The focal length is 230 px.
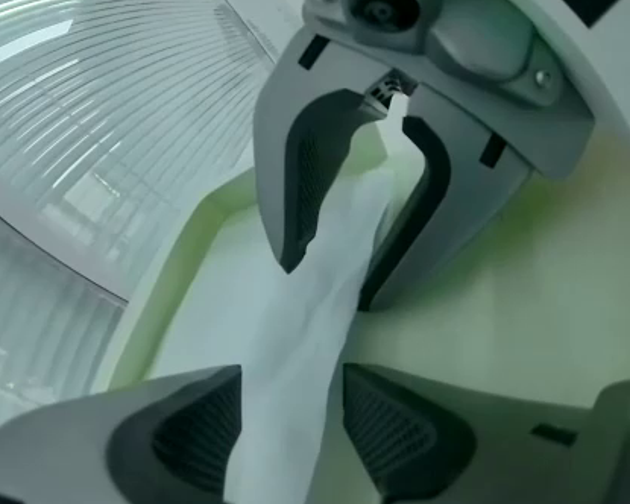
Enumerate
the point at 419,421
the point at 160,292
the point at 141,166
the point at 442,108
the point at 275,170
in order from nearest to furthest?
the point at 419,421
the point at 442,108
the point at 275,170
the point at 160,292
the point at 141,166

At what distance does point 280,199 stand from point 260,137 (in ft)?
0.119

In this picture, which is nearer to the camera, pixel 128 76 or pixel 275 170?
pixel 275 170

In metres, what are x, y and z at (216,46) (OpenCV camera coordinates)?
(-0.254, -0.566, 0.458)

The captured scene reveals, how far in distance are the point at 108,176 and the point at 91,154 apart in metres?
0.039

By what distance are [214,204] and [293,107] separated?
16.0cm

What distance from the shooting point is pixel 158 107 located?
30.4 centimetres

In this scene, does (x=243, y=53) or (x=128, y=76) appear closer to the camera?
(x=128, y=76)

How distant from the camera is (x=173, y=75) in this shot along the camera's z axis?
33.3 centimetres

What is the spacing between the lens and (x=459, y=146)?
9.2 cm

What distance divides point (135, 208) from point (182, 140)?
0.555 ft

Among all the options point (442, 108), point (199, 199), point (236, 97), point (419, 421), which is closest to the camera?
point (419, 421)

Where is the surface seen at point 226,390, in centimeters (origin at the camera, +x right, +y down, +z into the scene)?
(-2.7, 4.5, 6.3)

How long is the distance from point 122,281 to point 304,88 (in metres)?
0.303

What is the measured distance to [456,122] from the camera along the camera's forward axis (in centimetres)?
8.9

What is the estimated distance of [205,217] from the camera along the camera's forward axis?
22.8cm

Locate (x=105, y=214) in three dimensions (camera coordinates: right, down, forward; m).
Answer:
(-0.268, -0.049, 0.222)

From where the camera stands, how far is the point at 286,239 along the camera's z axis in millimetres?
135

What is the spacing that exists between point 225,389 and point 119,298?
0.281 meters

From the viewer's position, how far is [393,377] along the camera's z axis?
6.3 centimetres

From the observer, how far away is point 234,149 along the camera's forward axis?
0.488 meters

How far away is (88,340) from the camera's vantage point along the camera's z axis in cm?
18.3
